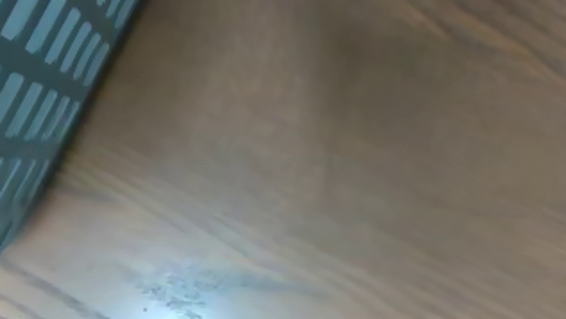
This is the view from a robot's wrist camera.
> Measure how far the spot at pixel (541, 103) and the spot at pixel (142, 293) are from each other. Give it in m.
0.285 m
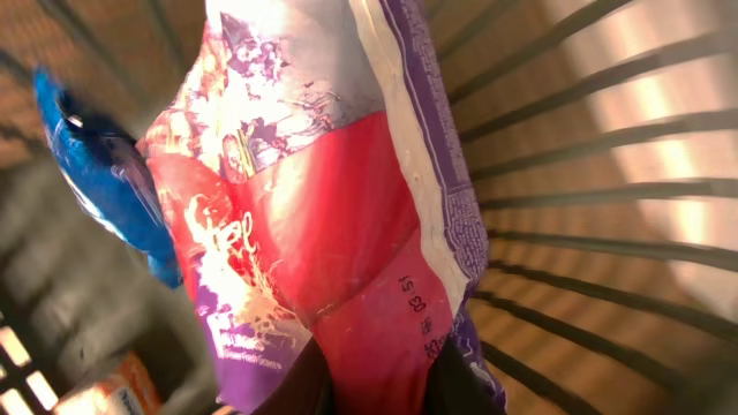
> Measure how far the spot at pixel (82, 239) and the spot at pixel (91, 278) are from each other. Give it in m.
0.030 m
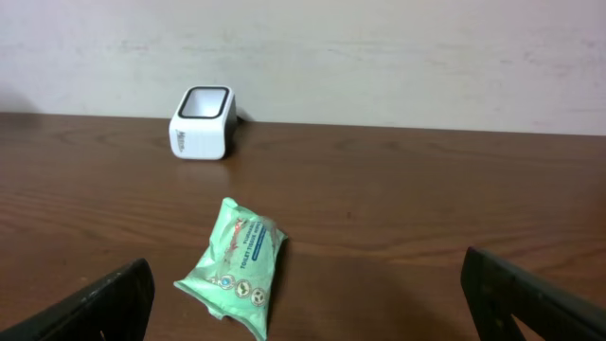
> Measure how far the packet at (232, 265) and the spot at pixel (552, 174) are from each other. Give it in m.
0.456 m
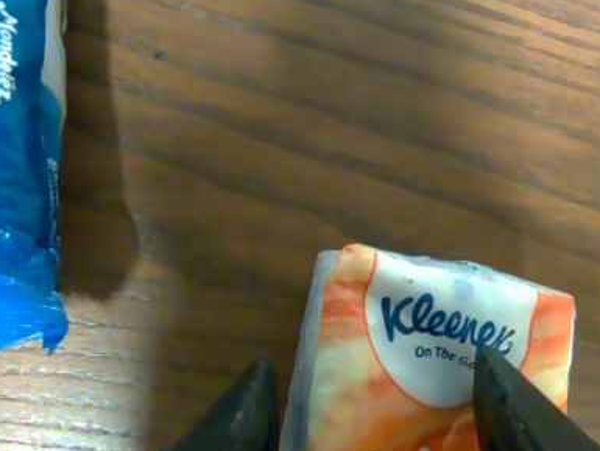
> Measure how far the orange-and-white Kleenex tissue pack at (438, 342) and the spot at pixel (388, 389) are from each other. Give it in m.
0.012 m
